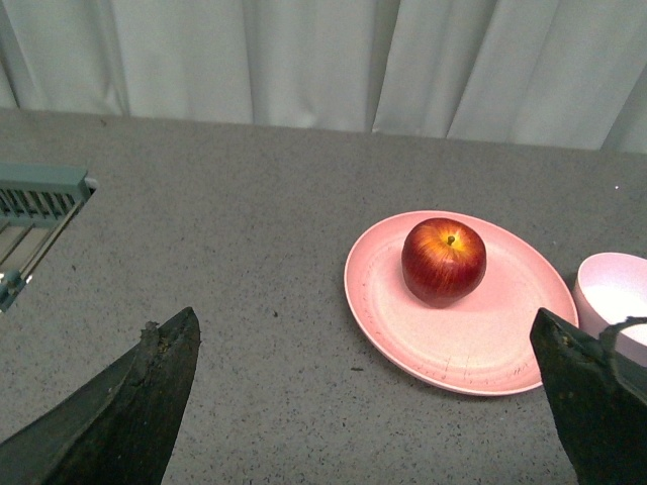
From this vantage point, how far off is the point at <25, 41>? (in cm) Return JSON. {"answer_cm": 59.5}
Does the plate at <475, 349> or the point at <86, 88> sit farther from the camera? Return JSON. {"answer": "point at <86, 88>"}
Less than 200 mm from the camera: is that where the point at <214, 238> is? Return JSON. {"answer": false}
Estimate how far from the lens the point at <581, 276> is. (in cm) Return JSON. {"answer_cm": 40.8}
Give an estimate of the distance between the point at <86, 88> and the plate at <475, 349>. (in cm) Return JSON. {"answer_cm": 69.3}
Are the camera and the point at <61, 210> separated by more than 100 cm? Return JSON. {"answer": false}
